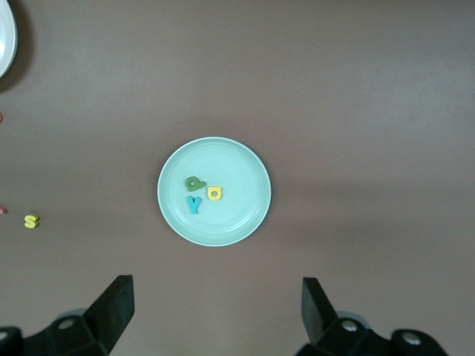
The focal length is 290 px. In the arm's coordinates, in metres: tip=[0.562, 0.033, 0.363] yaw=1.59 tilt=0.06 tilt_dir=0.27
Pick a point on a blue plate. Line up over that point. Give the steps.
Blue plate: at (221, 162)
Spot straight below the gripper: (228, 177)
Gap right in the image ~ -0.012 m
Gap up in the image ~ 0.026 m
Image right, in the arm's axes = (cos(yaw), sin(yaw)) = (cos(1.59), sin(1.59)) = (-0.019, 1.000)
Image up, in the arm's axes = (-sin(yaw), cos(yaw)) = (-1.000, -0.019)
Move = gap right * image right + gap up * image up = -0.012 * (-0.019, 1.000) + 0.026 * (-1.000, -0.019) = (-0.026, -0.012) m
Goal = tip + move = (0.562, 0.033) + (-0.026, -0.012) = (0.536, 0.021) m
Distance to move = sqrt((-0.026)**2 + (-0.012)**2) = 0.029 m
Lined up already (within 0.02 m)? 0.029 >= 0.02, so no
